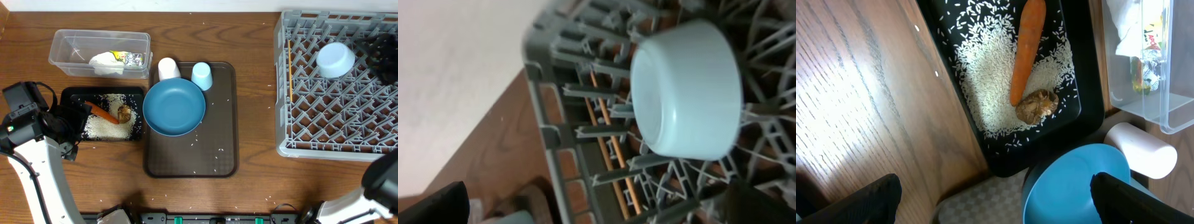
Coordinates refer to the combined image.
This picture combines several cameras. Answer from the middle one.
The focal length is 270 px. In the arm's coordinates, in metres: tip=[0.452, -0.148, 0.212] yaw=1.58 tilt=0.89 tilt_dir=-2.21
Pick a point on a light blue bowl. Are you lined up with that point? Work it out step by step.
Light blue bowl: at (687, 99)
Where the gripper would land, going straight down: (757, 155)
Gap right in the image: about -0.017 m
Gap up in the image: about 0.044 m
Image right, in the arm's axes = (cos(yaw), sin(yaw)) = (cos(1.58), sin(1.58)) = (-0.009, 1.000)
Image up, in the arm's axes = (-sin(yaw), cos(yaw)) = (-1.000, -0.009)
Move = gap right * image right + gap up * image up = -0.017 * (-0.009, 1.000) + 0.044 * (-1.000, -0.009) = (-0.044, -0.017) m
Goal = tip + move = (0.452, -0.148) + (-0.044, -0.017) = (0.408, -0.165) m
Distance to move = sqrt((-0.044)^2 + (-0.017)^2) = 0.047 m
Lined up (within 0.02 m)? 0.047 >= 0.02, so no
